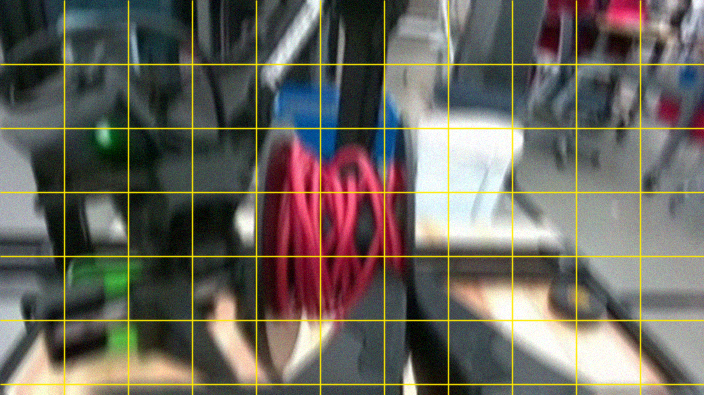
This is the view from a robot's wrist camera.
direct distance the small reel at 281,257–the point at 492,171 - 1.76 m
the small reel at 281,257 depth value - 0.13 m
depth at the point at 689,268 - 2.23 m
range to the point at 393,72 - 4.95 m
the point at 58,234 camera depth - 0.55 m
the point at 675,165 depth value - 3.29 m
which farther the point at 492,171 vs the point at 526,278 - the point at 492,171
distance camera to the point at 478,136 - 1.77 m
